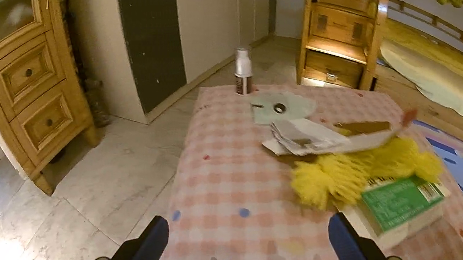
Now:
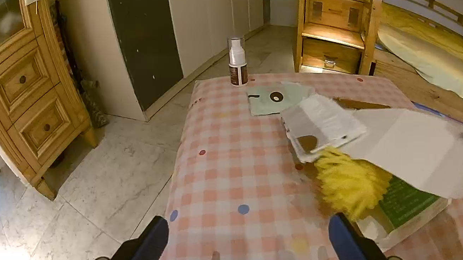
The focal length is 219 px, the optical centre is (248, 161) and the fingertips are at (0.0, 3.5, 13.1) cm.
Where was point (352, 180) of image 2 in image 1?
[347, 188]
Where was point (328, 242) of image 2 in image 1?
[325, 245]
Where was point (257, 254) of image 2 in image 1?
[255, 255]
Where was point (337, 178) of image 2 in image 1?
[333, 186]
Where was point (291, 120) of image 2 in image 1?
[292, 130]
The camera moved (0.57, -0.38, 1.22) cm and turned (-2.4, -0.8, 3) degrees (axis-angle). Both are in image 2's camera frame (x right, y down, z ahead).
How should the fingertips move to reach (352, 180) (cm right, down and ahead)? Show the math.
Same point in image 1: (347, 188)
Lens distortion: small
Without the rotation = (347, 188) rotated by (2.4, 0.8, -3) degrees = (351, 174)
Shift in y = 174 - 180 = -6 px, too small to triangulate
Estimated depth ≈ 16.5 cm
Right of the camera ≈ 8.6 cm
Down from the camera ≈ 1.6 cm
Offset = (right, down, depth) - fingertips = (8.6, 1.6, 16.5) - (0.0, 3.5, 13.1) = (8.6, -1.9, 3.4) cm
Between the fingers? no
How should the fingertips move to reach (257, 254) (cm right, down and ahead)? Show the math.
Same point in image 1: (255, 255)
Lens distortion: small
Without the rotation = (255, 255) rotated by (2.4, 0.8, -3) degrees = (263, 244)
Shift in y = 244 - 254 = -10 px
Pixels from centre = 244 - 161 = 83 px
Depth = (focal length * move down - pixels from centre * move ahead) / shift = (219 * (-0.38) - 83 * 1.22) / (-10) = (-83.22 - 101.26) / (-10) = -184.48 / (-10) = 18.4 cm
Right of the camera ≈ 0.8 cm
Down from the camera ≈ 8.4 cm
Offset = (right, down, depth) - fingertips = (0.8, 8.4, 18.4) - (0.0, 3.5, 13.1) = (0.8, 4.9, 5.3) cm
Between the fingers? no
